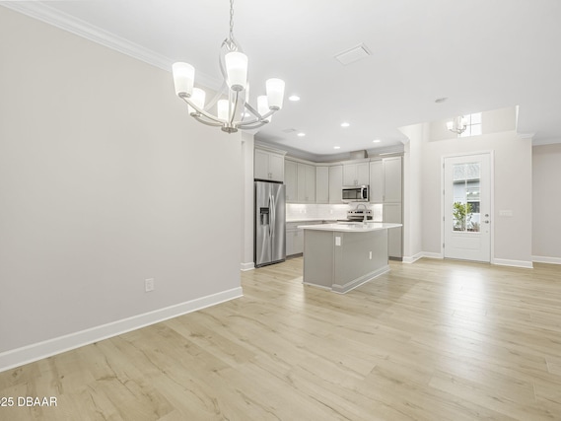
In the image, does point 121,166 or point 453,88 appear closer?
point 121,166

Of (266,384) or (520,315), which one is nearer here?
(266,384)

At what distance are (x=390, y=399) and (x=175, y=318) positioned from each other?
223 cm

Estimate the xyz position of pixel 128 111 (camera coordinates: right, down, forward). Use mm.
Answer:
(-1470, -960, 2630)

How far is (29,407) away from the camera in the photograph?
165cm

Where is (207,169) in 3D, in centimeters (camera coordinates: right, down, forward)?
(-88, -50, 324)

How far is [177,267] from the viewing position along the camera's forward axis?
2.99 m

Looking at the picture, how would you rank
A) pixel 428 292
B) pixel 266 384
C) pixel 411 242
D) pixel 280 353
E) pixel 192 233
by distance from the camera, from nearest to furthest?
pixel 266 384, pixel 280 353, pixel 192 233, pixel 428 292, pixel 411 242

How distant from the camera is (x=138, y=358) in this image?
2.15m

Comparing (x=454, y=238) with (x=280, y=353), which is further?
(x=454, y=238)

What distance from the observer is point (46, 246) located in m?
2.22

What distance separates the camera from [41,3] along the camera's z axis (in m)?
2.13

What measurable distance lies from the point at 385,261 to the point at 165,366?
430 centimetres

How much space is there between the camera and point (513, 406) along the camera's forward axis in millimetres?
1513

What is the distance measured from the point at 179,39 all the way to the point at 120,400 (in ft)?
9.55

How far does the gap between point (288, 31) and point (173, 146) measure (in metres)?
1.64

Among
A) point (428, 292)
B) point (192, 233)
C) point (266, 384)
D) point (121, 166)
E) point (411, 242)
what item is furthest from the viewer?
point (411, 242)

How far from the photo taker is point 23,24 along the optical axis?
6.98 ft

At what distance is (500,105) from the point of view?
12.0 feet

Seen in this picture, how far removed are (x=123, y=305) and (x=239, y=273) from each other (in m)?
1.37

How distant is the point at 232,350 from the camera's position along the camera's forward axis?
2.24 m

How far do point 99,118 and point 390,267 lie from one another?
5353mm

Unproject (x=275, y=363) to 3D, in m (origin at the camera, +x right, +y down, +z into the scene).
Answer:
(-0.03, 1.19, 2.04)
